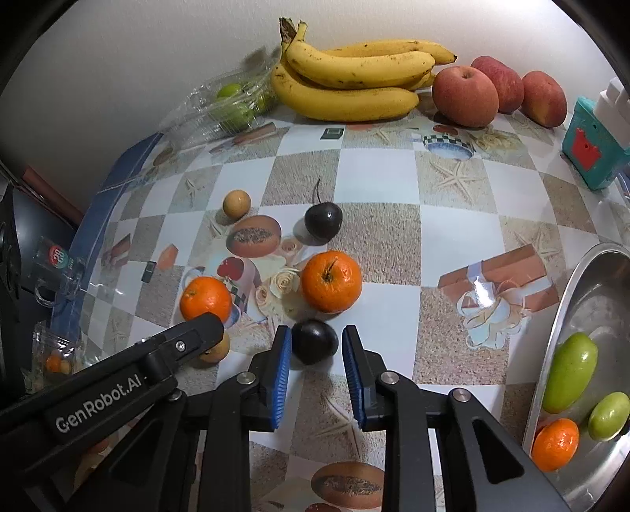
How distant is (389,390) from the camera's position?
0.073 metres

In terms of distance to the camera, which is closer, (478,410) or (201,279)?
(478,410)

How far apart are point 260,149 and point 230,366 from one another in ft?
0.712

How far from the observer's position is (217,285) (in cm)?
16.1

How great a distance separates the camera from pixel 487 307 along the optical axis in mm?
126

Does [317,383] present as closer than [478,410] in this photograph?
No

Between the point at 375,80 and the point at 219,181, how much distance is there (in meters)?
0.194

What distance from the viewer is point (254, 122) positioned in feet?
0.875

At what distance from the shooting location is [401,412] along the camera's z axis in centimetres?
6.1

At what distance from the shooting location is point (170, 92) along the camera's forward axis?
320 mm

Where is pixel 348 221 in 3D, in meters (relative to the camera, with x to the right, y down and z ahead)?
(0.025, -0.036, 0.175)

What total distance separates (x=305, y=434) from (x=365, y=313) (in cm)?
8.9

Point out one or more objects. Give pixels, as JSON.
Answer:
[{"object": "shiny steel bowl", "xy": [551, 339]}, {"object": "small orange mandarin", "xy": [555, 444]}]

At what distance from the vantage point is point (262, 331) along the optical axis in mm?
164

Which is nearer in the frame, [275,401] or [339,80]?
[275,401]

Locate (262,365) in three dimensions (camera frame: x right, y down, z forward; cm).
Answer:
(-2.1, 3.8, 9.1)

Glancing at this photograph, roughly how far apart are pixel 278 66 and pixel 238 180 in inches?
6.06

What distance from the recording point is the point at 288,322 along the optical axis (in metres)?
0.161
